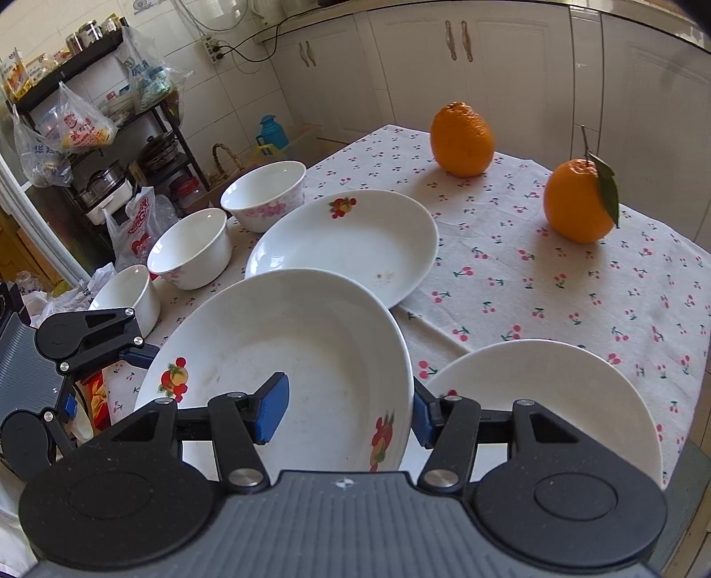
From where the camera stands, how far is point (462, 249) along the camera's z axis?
0.990ft

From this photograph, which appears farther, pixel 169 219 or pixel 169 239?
pixel 169 219

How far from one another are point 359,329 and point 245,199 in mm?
322

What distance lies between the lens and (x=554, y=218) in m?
0.266

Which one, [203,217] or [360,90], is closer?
[203,217]

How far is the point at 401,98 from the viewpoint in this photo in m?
1.111

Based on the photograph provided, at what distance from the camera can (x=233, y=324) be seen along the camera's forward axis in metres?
0.199

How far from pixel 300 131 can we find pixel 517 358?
74.77 inches

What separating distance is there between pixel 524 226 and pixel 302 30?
59.64 inches

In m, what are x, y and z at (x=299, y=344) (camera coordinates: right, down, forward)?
(-0.025, 0.022, 0.184)

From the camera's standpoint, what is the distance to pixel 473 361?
0.194 meters

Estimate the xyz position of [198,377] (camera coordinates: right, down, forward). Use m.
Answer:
(-0.094, 0.047, 0.196)

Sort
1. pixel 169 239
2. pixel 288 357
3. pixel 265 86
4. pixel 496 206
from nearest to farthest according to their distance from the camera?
pixel 288 357
pixel 496 206
pixel 169 239
pixel 265 86

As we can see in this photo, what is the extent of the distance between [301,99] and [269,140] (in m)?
0.317

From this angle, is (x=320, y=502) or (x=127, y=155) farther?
(x=127, y=155)

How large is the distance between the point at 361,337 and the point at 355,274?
15.9 centimetres

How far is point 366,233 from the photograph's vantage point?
1.140 ft

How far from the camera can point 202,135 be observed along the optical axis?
152.8 cm

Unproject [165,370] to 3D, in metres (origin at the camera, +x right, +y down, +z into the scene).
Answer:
(-0.121, 0.044, 0.199)

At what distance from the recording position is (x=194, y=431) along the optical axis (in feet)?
0.285

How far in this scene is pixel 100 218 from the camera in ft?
3.531

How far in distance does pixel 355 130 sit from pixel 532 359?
1574mm

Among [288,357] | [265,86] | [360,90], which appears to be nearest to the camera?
[288,357]
